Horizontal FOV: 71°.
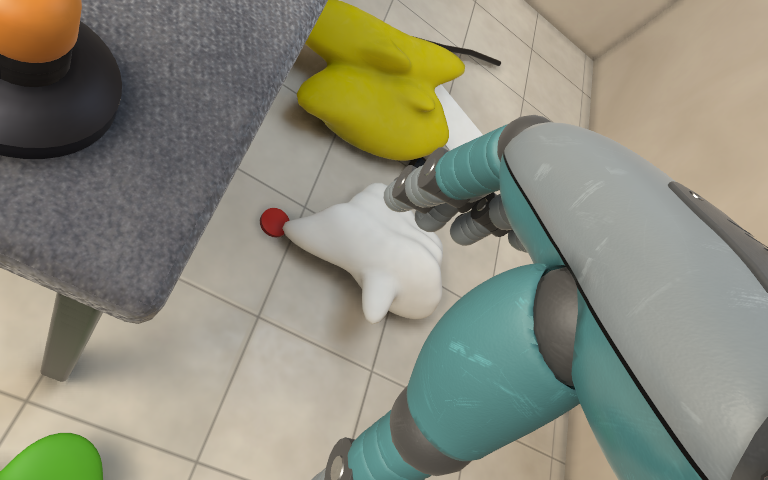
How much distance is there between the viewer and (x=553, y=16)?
2.27m

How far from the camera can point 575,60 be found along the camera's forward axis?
2307 mm

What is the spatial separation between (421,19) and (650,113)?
2.868ft

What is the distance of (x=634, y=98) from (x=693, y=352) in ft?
7.25

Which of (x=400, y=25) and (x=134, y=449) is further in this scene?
(x=400, y=25)

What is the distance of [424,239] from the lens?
135.6 cm

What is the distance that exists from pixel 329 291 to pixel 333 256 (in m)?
0.09

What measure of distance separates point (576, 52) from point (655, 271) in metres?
2.53

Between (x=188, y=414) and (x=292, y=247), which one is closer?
(x=188, y=414)

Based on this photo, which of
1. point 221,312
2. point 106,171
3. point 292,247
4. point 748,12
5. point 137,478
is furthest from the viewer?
point 748,12

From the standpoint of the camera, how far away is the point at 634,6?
2.15 meters

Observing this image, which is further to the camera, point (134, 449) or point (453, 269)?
point (453, 269)

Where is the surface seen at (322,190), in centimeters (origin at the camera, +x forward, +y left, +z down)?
(134.9, 15.5, -12.5)

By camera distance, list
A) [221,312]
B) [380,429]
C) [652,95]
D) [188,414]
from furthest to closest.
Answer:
[652,95] → [221,312] → [188,414] → [380,429]

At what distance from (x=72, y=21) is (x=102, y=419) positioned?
0.82 metres

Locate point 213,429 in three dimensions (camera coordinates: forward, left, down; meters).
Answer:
(1.019, 0.325, 0.361)

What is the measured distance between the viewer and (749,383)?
0.221ft

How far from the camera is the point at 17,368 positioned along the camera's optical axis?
889mm

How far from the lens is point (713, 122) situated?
1.63 m

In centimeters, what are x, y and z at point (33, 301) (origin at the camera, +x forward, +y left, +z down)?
(93.4, 61.2, 10.7)

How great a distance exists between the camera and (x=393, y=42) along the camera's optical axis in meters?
1.41

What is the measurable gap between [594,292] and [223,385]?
1.07 m

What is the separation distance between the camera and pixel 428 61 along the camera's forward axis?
4.886 ft
